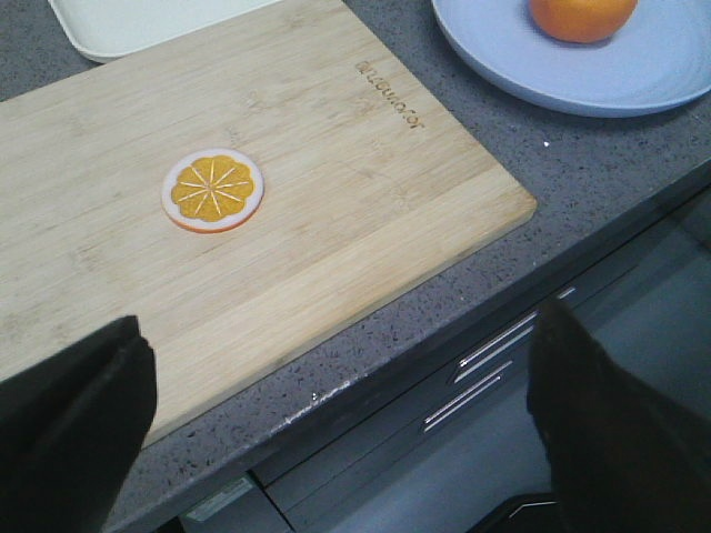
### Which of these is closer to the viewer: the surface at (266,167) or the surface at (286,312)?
the surface at (286,312)

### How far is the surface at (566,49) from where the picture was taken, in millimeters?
401mm

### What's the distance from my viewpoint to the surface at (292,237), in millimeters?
306mm

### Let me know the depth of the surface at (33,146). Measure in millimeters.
330mm

